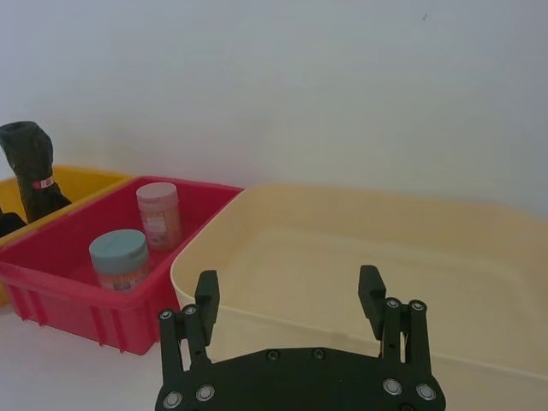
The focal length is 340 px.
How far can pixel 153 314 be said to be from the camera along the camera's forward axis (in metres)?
0.289

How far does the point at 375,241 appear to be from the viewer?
1.476ft

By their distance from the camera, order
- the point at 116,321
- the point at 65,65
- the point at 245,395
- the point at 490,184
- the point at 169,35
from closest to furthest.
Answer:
the point at 245,395 → the point at 116,321 → the point at 490,184 → the point at 169,35 → the point at 65,65

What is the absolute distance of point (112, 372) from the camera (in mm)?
286

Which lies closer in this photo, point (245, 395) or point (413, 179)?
point (245, 395)

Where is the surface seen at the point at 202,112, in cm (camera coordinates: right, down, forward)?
(-10.1, -12.8, 46.3)

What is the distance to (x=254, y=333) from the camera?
22.2 cm

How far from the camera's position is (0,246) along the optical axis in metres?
0.328

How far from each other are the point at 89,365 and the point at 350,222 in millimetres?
332

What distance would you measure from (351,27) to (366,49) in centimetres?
2.7

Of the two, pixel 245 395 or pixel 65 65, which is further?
pixel 65 65

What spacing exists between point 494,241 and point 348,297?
0.643 feet

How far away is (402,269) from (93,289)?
33.0 centimetres

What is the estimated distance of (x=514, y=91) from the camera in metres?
0.340

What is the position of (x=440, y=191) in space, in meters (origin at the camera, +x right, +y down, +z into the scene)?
(0.203, -0.017, 0.412)

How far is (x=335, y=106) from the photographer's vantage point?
0.407 metres

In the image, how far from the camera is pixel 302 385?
0.102m
